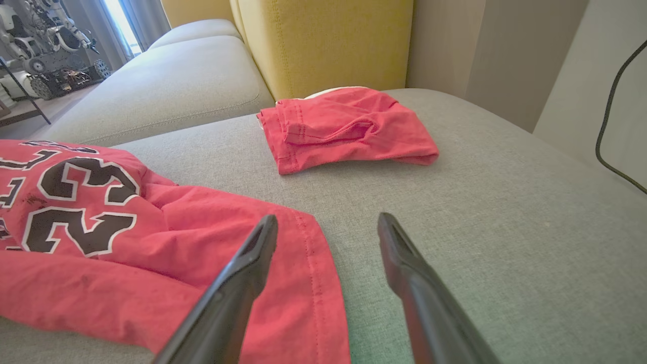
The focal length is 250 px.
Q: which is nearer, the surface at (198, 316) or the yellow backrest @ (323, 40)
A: The surface at (198, 316).
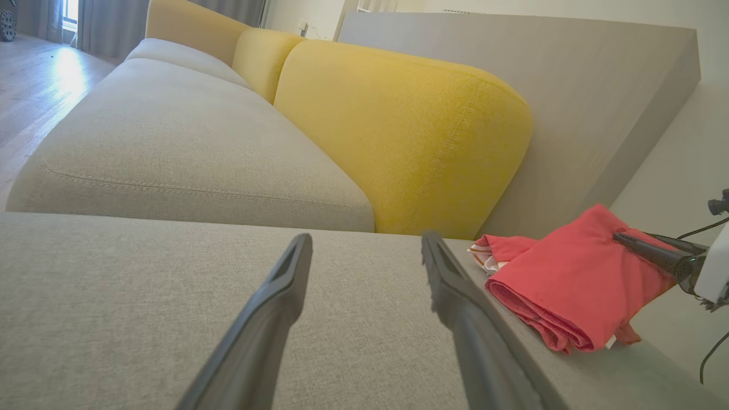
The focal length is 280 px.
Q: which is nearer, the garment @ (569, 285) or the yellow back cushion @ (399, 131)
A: The garment.
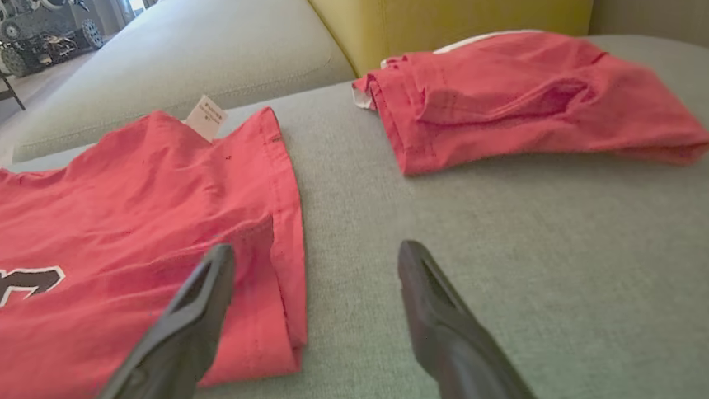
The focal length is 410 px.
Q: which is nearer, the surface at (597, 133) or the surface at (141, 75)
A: The surface at (597, 133).
